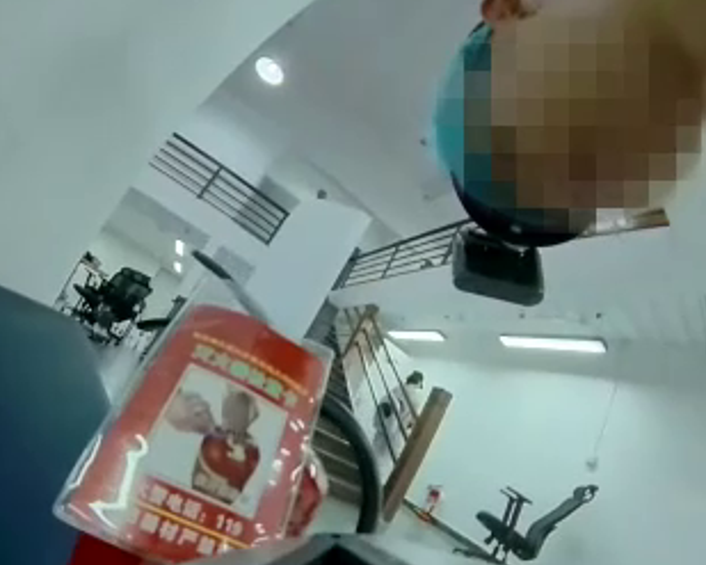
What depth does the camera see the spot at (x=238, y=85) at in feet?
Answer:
Around 19.7ft
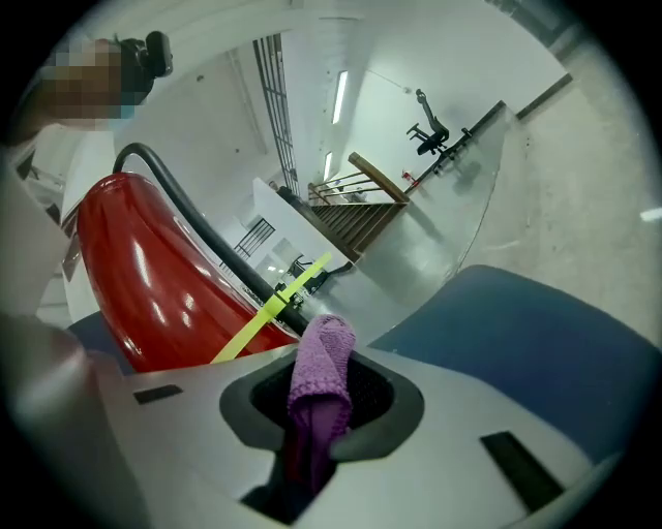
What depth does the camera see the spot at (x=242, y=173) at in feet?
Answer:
Around 17.1ft
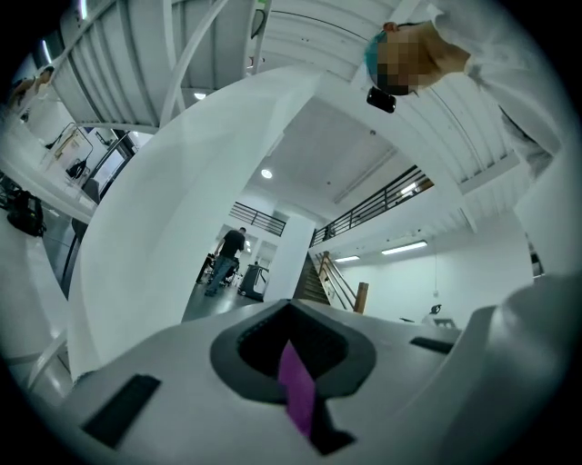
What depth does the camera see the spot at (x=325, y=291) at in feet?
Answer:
Around 11.1ft
